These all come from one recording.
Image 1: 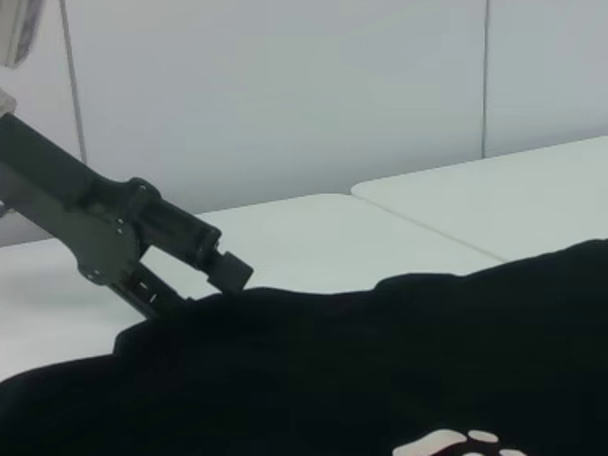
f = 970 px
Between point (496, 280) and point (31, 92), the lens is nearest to point (496, 280).
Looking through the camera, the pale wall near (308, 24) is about 87 cm away.
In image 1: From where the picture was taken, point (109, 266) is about 57 cm away.
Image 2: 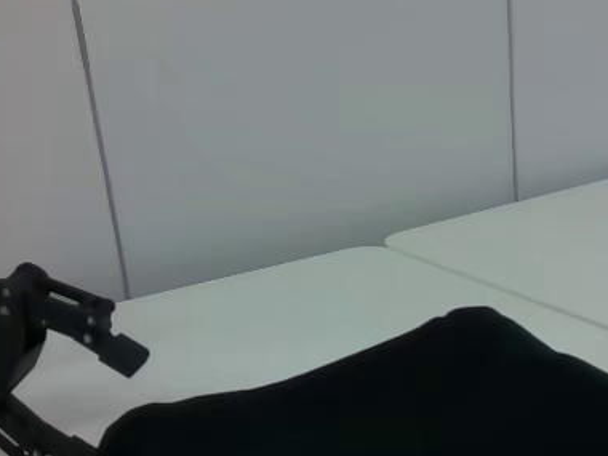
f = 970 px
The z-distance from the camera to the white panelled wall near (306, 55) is 85 cm.
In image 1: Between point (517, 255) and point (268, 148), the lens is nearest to point (517, 255).
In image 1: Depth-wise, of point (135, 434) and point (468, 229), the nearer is point (135, 434).
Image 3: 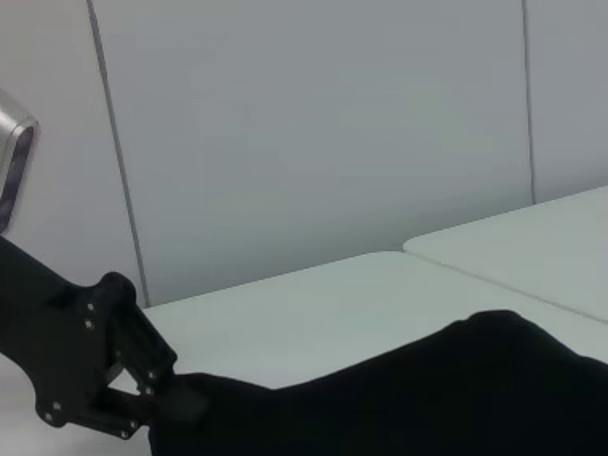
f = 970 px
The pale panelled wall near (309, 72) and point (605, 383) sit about 43 cm from each other.
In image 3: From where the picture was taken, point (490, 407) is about 51 cm away.
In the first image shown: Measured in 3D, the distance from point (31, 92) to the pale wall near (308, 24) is 25 cm.
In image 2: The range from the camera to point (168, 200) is 83 cm.
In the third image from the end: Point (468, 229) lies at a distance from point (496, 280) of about 12 cm.
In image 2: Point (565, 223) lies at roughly 85 cm from the camera.
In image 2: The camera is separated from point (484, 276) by 73 cm.
